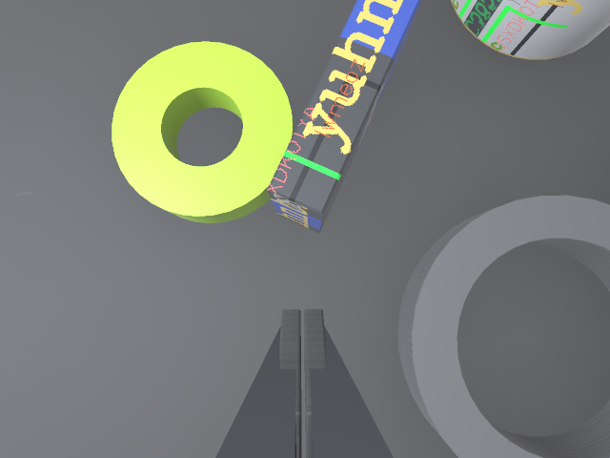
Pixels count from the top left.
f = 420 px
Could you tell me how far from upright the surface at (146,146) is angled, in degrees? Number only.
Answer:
90
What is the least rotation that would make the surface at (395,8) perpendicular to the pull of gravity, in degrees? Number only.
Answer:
0
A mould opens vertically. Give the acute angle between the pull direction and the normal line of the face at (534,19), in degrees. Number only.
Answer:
90
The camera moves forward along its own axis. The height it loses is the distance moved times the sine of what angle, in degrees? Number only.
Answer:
83
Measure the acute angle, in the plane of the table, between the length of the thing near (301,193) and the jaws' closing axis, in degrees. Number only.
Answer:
65
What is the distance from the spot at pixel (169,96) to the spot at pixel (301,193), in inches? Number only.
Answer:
3.0
